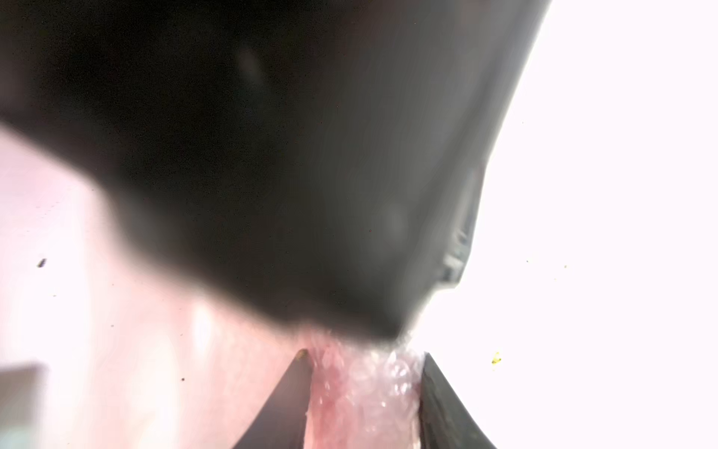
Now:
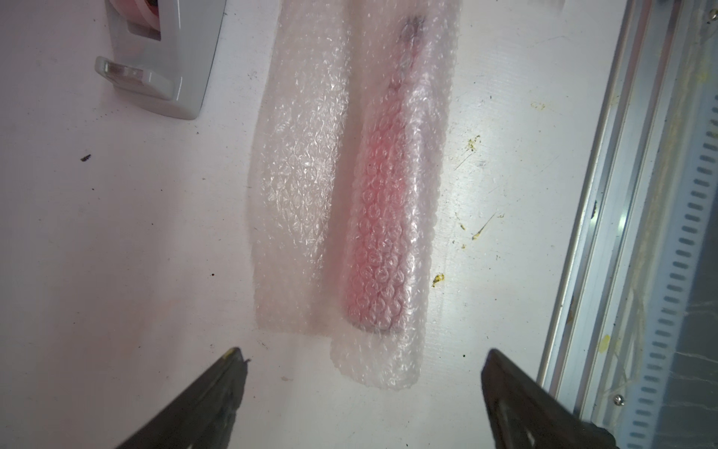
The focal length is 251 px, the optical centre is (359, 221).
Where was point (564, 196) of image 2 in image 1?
out of view
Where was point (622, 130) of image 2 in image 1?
out of view
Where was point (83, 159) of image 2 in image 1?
[38, 265]
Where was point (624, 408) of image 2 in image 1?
out of view
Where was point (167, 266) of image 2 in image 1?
[135, 373]
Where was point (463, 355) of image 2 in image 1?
out of view
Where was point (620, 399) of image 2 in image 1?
out of view
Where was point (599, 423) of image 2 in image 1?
out of view
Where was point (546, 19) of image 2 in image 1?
out of view
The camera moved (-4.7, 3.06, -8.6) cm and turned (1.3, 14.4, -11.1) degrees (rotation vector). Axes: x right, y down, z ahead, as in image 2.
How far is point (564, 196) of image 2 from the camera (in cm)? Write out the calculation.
In image 1: out of view, so can't triangulate
Depth ≈ 23.4 cm
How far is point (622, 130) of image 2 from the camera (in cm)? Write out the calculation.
In image 1: out of view, so can't triangulate
Depth ≈ 23.4 cm
